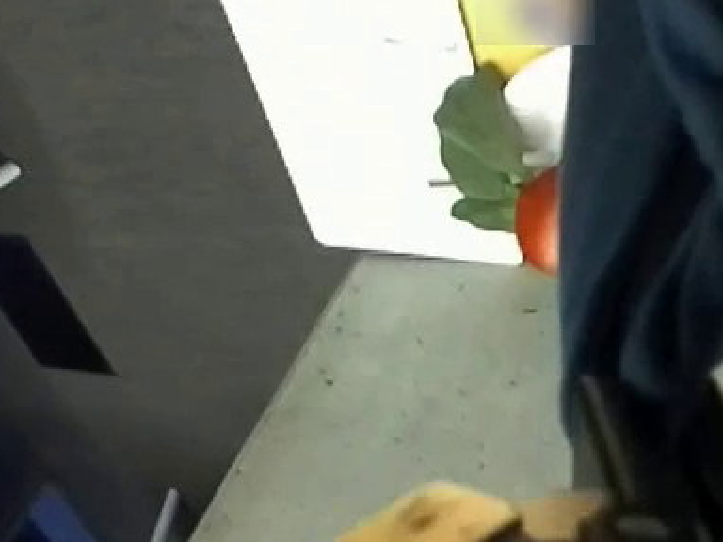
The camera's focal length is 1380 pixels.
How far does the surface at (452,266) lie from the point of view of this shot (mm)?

Roughly 1164 mm.

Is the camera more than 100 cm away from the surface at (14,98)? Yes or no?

yes

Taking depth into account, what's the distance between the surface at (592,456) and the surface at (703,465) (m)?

~0.015 m

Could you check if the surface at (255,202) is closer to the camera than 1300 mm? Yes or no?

no

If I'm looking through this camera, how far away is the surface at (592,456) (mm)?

153 mm or so.

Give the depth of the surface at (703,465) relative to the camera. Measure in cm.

Roughly 14.2 cm.

